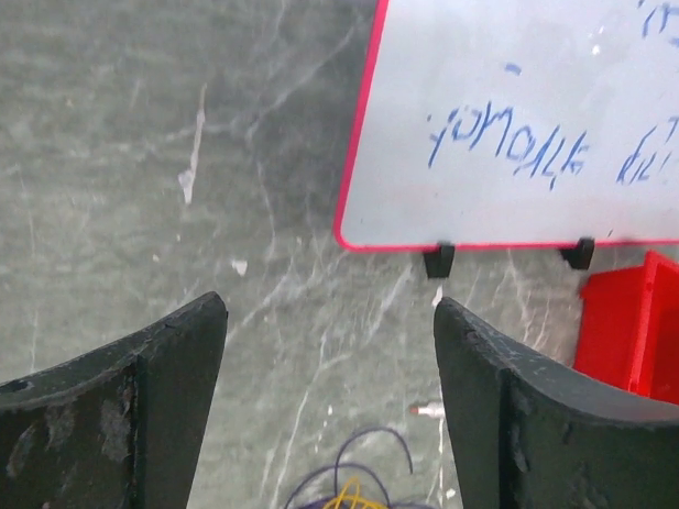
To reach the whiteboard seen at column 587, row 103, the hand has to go right.
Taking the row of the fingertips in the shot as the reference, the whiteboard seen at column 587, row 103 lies above it.
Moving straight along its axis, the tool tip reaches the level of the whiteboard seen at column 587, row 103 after 0.22 m.
